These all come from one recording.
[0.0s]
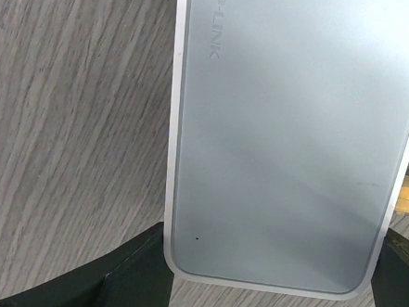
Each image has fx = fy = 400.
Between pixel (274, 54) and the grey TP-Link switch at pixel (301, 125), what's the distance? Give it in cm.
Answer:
2.1 cm.
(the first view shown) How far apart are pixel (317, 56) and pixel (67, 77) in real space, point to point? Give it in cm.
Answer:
9.1 cm.
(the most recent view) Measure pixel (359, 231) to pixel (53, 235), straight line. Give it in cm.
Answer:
12.8 cm.
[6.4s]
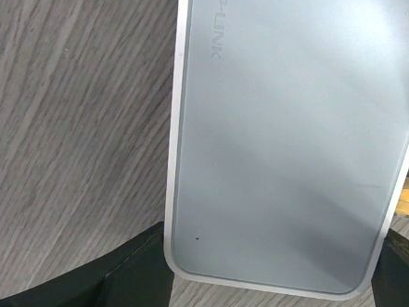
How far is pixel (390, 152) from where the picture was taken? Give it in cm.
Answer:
10.4 cm.
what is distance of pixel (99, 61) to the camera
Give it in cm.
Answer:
13.5 cm.
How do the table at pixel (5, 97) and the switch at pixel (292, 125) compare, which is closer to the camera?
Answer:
The switch.
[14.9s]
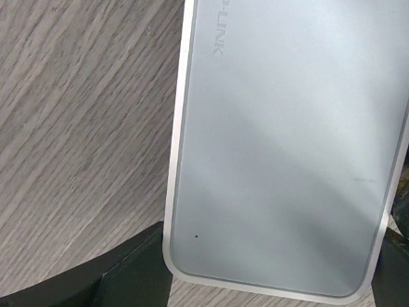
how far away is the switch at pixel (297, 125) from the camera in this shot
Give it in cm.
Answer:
11.4 cm.
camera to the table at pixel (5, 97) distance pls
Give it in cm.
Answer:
15.7 cm.
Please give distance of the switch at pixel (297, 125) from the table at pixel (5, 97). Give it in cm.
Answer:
10.6 cm.
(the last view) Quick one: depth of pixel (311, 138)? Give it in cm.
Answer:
11.4 cm.
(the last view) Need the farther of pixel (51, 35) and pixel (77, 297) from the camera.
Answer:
Pixel (51, 35).
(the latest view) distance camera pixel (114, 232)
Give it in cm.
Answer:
16.9 cm.
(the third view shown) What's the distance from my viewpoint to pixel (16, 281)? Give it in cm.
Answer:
18.5 cm.
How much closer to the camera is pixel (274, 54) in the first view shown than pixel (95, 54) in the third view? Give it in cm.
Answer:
3.8 cm.
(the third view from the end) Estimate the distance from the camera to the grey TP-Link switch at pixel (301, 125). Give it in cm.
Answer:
11.3 cm.
